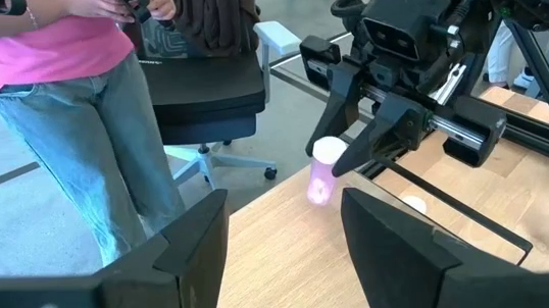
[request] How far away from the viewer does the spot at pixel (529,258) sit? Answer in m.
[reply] Roughly 0.447 meters
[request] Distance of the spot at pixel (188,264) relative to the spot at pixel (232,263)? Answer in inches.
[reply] Roughly 8.9 inches
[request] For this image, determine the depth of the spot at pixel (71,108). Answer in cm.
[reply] Roughly 73.9 centimeters
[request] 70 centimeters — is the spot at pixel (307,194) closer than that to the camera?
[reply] Yes
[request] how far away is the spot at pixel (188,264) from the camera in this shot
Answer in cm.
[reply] Roughly 6.2 centimeters
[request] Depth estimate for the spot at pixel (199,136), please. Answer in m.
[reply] Roughly 1.199 meters
